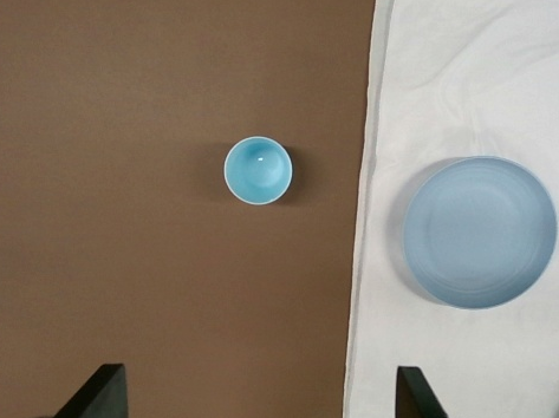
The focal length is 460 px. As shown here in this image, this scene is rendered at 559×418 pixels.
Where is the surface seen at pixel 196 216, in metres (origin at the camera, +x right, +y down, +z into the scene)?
(-0.108, 0.010, 0.606)

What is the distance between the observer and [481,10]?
22.10 inches

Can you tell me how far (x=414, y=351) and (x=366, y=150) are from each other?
10.99 inches

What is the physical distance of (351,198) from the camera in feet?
1.96

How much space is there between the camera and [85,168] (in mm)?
602

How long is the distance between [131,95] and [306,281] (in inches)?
13.03

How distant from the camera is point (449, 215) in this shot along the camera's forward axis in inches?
23.08

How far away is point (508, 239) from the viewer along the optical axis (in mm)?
587

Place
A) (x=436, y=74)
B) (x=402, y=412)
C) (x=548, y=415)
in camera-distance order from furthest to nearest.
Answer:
(x=548, y=415), (x=436, y=74), (x=402, y=412)

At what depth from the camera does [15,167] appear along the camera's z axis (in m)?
0.60

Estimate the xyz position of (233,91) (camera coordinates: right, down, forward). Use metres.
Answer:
(-0.058, -0.149, 0.585)

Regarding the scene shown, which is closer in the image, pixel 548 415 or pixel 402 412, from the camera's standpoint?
pixel 402 412

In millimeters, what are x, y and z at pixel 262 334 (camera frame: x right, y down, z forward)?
(-22, 172, 621)

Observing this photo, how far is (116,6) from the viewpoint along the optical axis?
1.890 feet

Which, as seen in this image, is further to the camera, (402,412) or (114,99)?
(114,99)

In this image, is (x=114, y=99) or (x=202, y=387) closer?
(x=114, y=99)

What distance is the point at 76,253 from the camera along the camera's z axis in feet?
2.02

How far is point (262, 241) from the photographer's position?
23.88 inches

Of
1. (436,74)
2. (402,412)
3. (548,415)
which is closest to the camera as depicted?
(402,412)

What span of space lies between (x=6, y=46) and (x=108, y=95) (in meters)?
0.14

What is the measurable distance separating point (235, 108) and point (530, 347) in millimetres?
510

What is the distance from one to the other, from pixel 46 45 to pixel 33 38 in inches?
0.71

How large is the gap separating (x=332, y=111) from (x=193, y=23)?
8.09 inches
